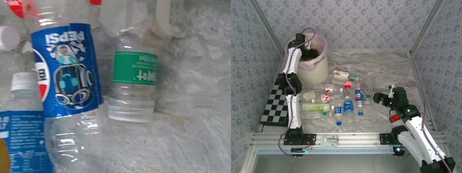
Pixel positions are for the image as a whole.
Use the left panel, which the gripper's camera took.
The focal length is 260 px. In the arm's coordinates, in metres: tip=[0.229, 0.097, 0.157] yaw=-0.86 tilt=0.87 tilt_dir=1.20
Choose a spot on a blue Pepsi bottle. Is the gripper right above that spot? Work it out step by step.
Blue Pepsi bottle: pixel (68, 69)
Where the gripper would land: (220, 138)
Gap right in the image ≈ -0.105 m
Gap up in the image ≈ 0.059 m
Image right, in the arm's axes = (cos(yaw), sin(yaw)) = (cos(-0.86), sin(-0.86)) = (0.652, -0.758)
Image up, in the arm's axes = (-sin(yaw), cos(yaw)) = (0.758, 0.652)
Move = gap right * image right + gap up * image up = -0.105 * (0.652, -0.758) + 0.059 * (0.758, 0.652) = (-0.024, 0.118) m
New position = tip + move = (0.229, 0.097) + (-0.024, 0.118) = (0.205, 0.215) m
Length of the move = sqrt((-0.024)^2 + 0.118^2) = 0.120 m
Lined up (within 0.02 m)? 0.120 >= 0.02, so no
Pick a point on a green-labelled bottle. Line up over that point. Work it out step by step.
Green-labelled bottle: pixel (134, 75)
Where the gripper would land: (220, 138)
Gap right in the image ≈ -0.053 m
Gap up in the image ≈ 0.051 m
Image right, in the arm's axes = (cos(yaw), sin(yaw)) = (cos(-0.86), sin(-0.86)) = (0.652, -0.758)
Image up, in the arm's axes = (-sin(yaw), cos(yaw)) = (0.758, 0.652)
Move = gap right * image right + gap up * image up = -0.053 * (0.652, -0.758) + 0.051 * (0.758, 0.652) = (0.004, 0.073) m
New position = tip + move = (0.229, 0.097) + (0.004, 0.073) = (0.233, 0.170) m
Length of the move = sqrt(0.004^2 + 0.073^2) = 0.073 m
Already lined up (within 0.02 m)? 0.073 >= 0.02, so no
